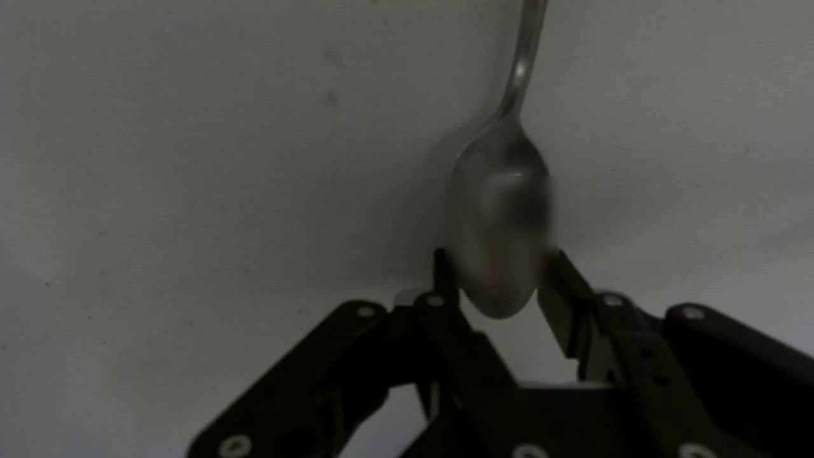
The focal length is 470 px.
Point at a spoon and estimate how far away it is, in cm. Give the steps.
Position in the image: (505, 149)
Edges: (455, 161), (543, 158)
Size in pixels = √((543 − 455)² + (161 − 158)²) = 88 px
Actual size ≈ 2.9 cm
Distance from the camera = focal length × actual size ÷ size in pixels = 470 × 2.9 ÷ 88 = 15.5 cm
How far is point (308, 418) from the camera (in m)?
0.087
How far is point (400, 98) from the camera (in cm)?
15.0
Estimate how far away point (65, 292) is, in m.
0.152
